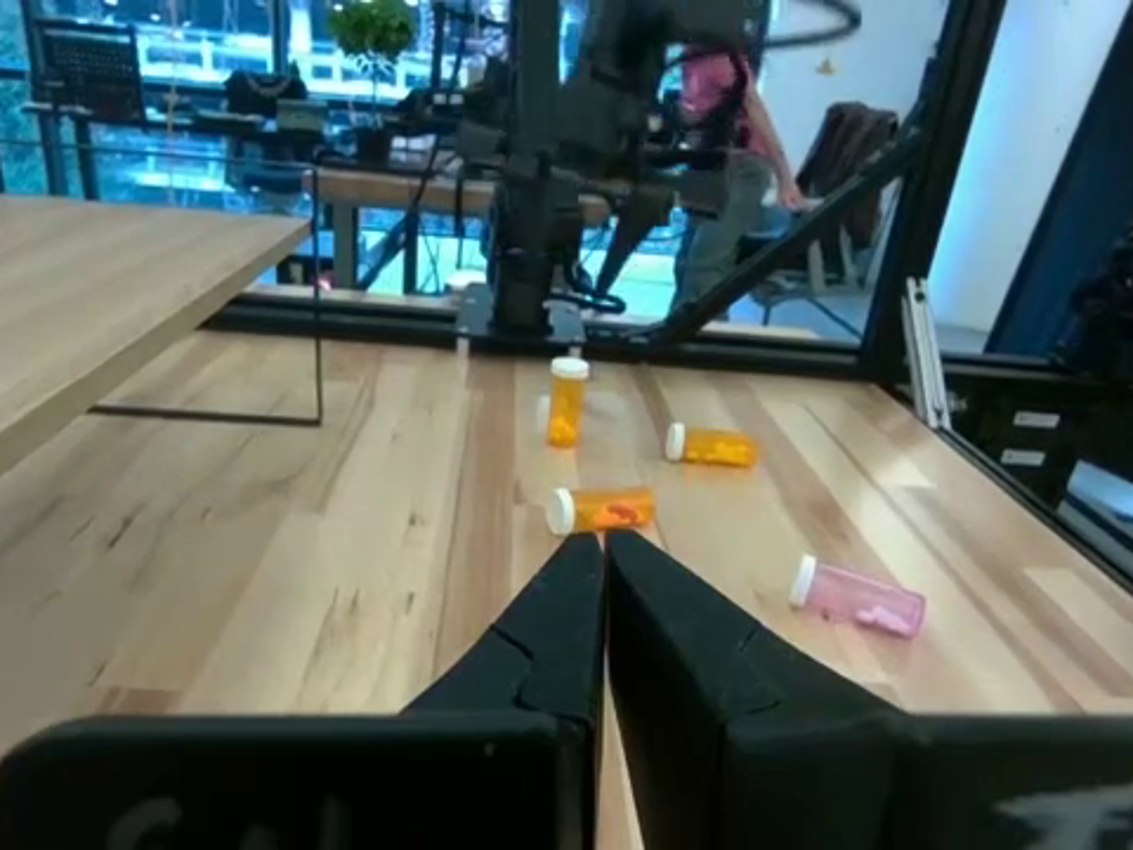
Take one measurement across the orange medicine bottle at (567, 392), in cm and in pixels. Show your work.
Physical size ≈ 6.7 cm
Edge pixels: (564, 447), (570, 358)
Size in the image = sqrt((570 - 564)^2 + (447 - 358)^2) = 89 px
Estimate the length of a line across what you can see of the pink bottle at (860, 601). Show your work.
Physical size ≈ 6.4 cm
Edge pixels: (797, 579), (919, 623)
Size in the image = sqrt((919 - 797)^2 + (623 - 579)^2) = 130 px
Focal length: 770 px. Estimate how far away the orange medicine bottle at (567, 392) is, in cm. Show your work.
Distance = focal length * physical size / size in the image = 770 * 6.7 / 89 = 58.0 cm
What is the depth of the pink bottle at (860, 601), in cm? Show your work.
Distance = focal length * physical size / size in the image = 770 * 6.4 / 130 = 37.9 cm
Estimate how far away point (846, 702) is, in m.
0.059
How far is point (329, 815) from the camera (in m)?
0.037
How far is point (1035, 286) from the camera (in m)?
3.001
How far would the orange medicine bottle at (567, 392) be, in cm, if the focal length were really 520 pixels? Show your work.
Distance = focal length * physical size / size in the image = 520 * 6.7 / 89 = 39.1 cm
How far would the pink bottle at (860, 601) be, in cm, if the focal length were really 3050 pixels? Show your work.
Distance = focal length * physical size / size in the image = 3050 * 6.4 / 130 = 150.2 cm
